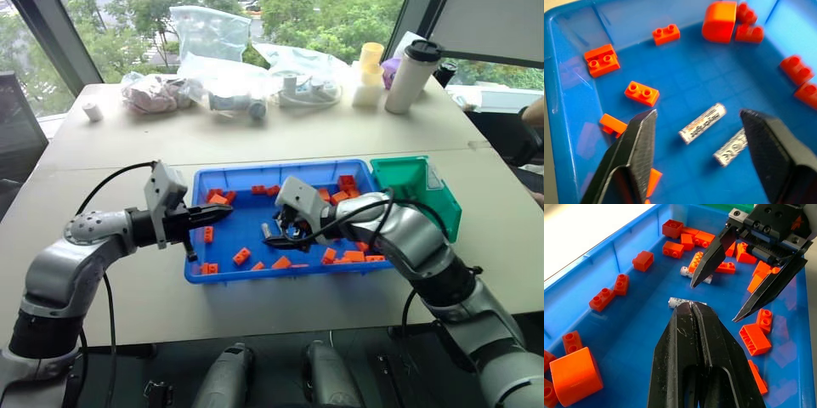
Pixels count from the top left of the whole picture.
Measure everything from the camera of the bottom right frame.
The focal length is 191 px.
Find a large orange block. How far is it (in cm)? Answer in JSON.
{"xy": [576, 370], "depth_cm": 15.4}
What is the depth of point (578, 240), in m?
0.348
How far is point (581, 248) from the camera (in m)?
0.326
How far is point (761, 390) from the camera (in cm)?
17.2
